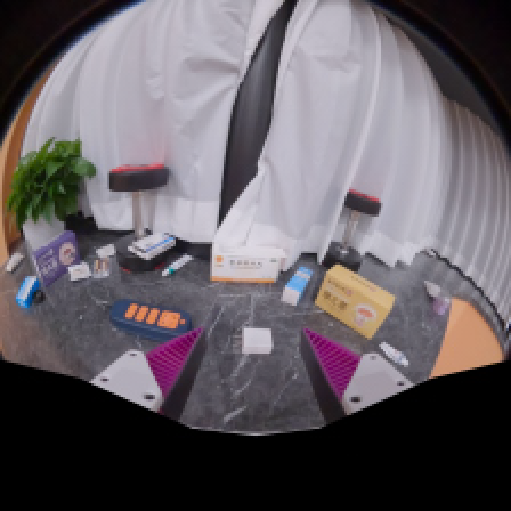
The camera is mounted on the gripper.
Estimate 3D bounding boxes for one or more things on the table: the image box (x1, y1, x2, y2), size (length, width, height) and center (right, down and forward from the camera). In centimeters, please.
1. dark blue power strip: [110, 299, 192, 342]; [16.5, 5.7, 3.6]; [-19.6, 12.9, 31.7] cm

